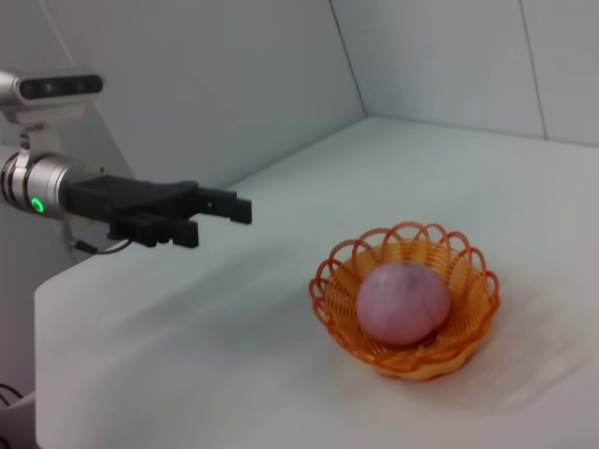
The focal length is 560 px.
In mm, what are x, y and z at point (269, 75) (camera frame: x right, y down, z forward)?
(-63, -259, 975)

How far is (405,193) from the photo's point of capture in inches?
28.09

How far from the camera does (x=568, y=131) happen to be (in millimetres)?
642

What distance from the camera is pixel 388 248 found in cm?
53.8

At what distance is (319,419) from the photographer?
436 millimetres

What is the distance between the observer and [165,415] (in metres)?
0.513

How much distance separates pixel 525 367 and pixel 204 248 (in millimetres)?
508

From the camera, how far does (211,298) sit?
0.670m

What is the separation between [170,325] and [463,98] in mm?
488

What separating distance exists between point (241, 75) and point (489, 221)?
53.6 cm

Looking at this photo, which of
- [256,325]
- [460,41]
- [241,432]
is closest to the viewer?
[241,432]

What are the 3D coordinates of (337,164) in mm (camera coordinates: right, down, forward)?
(50, -98, 901)

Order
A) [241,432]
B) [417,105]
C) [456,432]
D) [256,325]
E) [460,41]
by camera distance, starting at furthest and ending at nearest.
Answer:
[417,105], [460,41], [256,325], [241,432], [456,432]

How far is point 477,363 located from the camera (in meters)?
0.425

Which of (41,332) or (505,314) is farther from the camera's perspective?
(41,332)

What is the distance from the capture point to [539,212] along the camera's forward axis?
1.845ft

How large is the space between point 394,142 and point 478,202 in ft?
0.942

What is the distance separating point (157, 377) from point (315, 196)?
35.1 centimetres

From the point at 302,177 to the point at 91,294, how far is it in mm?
362

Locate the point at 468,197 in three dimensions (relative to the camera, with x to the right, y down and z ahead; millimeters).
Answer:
(183, -32, 640)

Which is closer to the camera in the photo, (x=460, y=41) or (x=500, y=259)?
(x=500, y=259)

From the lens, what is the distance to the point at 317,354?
503 mm

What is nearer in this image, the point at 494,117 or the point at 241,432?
the point at 241,432
